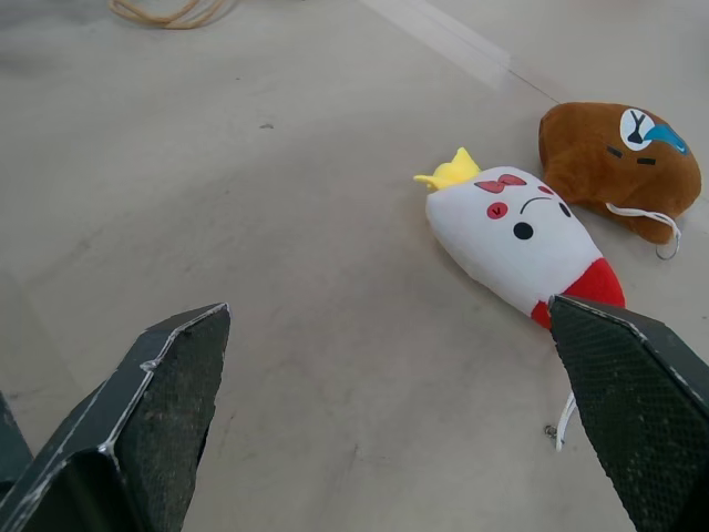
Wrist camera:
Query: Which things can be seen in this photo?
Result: A white and red plush toy with a yellow top, a brown plush toy, a tan cord and two black gripper jaws.
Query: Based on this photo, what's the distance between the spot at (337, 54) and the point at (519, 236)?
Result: 8.4 inches
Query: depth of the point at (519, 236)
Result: 7.9 inches
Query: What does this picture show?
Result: Two small plush toys lie on a plain, pale grey surface in front of the open black jaws of a gripper.
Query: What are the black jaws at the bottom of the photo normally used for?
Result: Gripping and picking up objects
